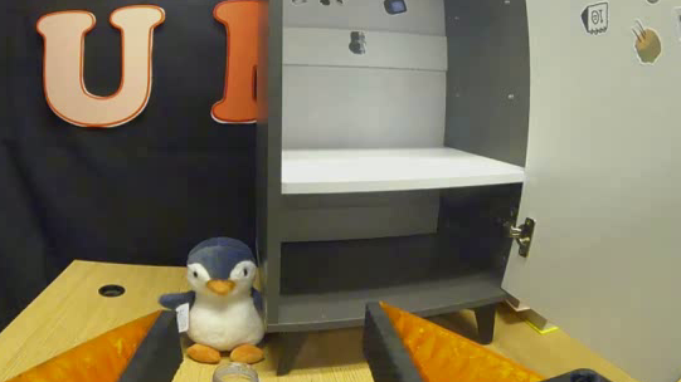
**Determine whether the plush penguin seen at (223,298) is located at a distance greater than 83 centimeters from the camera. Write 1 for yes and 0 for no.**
0

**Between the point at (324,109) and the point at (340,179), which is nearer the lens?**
the point at (340,179)

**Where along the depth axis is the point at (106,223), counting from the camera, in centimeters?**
about 90.9 centimeters

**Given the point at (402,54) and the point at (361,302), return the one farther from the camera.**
the point at (402,54)

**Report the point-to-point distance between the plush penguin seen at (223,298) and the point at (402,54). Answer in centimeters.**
about 60.4 centimeters

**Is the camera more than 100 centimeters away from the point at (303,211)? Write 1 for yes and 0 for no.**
0

